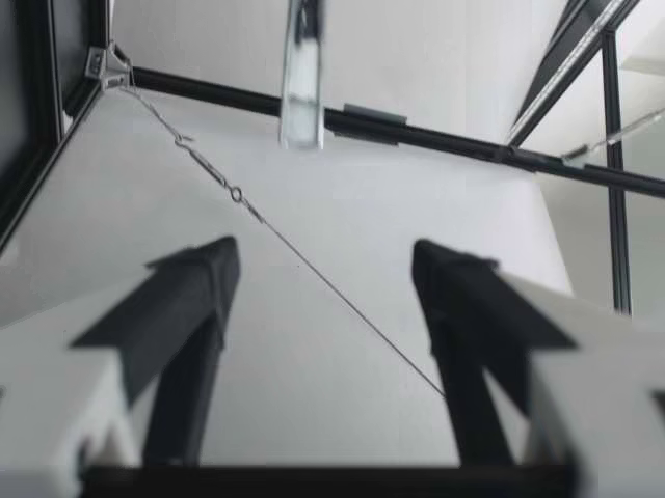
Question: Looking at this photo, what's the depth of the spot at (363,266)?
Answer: Roughly 78.9 cm.

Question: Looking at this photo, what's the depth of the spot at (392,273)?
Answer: Roughly 79.3 cm.

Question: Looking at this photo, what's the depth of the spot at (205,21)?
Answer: Roughly 92.9 cm.

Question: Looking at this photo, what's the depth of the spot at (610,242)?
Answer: Roughly 261.1 cm.

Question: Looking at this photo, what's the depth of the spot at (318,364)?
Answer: Roughly 67.1 cm.

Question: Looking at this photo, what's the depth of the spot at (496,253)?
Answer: Roughly 86.4 cm.

